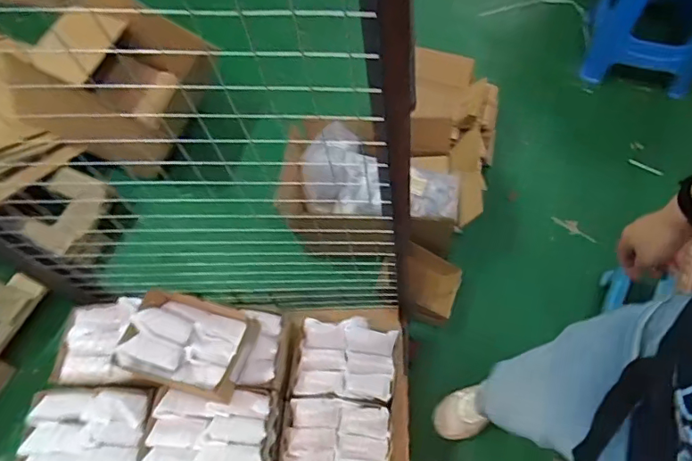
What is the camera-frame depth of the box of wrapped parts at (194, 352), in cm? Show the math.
Edges: (127, 327), (243, 362)
Physical size across the view ≈ 22.3 cm
Size in the image = √((243 − 127)² + (362 − 327)²) = 121 px
Focal length ≈ 510 px
Distance from the camera = focal length × physical size / size in the image = 510 × 22.3 / 121 = 94.0 cm
